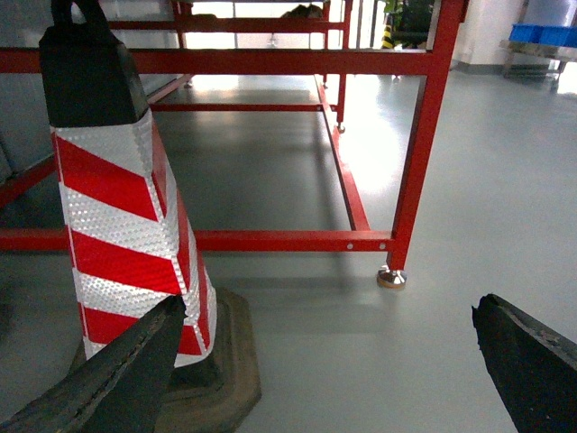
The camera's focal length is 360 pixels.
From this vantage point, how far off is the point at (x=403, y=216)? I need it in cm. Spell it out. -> Eighty-five centimetres
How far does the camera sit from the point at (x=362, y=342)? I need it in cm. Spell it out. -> Eighty centimetres
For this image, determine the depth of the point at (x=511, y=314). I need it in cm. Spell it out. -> Nine centimetres
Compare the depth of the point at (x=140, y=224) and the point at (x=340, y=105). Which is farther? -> The point at (x=340, y=105)
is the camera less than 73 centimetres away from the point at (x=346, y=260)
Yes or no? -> No
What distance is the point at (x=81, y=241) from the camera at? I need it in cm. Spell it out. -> Fifty centimetres
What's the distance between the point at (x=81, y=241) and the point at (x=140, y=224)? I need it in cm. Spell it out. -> Eight centimetres
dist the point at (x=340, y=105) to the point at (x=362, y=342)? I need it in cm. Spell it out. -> One hundred fifty-three centimetres
